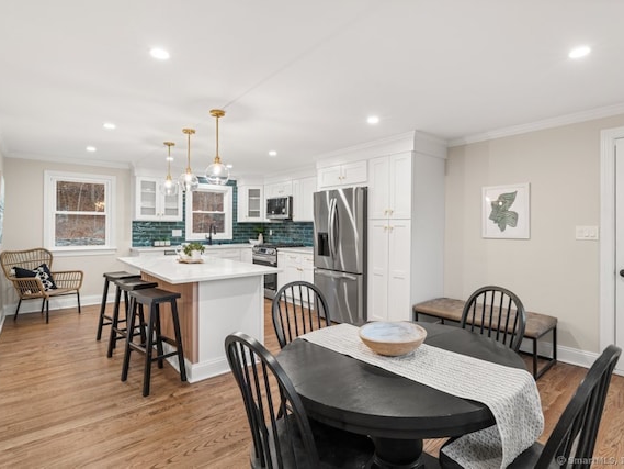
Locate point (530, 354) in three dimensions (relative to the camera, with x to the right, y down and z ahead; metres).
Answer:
(2.17, 1.19, 3.50)

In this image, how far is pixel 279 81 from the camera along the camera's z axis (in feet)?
8.48

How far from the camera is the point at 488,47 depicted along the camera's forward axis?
6.72 feet

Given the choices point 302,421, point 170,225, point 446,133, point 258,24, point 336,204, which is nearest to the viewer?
point 302,421

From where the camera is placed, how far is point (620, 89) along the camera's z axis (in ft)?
8.64

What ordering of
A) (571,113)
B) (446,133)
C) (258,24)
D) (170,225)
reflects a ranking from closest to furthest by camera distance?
(258,24), (571,113), (446,133), (170,225)

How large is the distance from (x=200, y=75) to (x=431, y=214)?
2.83 m

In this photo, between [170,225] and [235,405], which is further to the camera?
[170,225]

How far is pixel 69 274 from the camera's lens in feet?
17.9

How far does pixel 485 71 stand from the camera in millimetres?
2363

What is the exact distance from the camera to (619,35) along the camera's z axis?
190cm

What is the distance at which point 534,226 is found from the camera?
350 centimetres

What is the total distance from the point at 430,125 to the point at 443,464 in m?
3.08

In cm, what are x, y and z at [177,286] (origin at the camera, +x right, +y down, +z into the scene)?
(-126, 48, 339)

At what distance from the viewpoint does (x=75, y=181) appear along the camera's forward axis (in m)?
5.71

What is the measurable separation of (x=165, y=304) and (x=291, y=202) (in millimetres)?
3254

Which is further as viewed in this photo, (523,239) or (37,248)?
(37,248)

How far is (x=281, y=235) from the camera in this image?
23.8 ft

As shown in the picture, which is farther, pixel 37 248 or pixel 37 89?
pixel 37 248

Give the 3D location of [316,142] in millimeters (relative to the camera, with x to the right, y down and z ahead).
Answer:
(57, -1121, 4371)

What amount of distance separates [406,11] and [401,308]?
9.88 feet

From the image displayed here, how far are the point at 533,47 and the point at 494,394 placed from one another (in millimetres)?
1935

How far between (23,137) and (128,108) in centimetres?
210
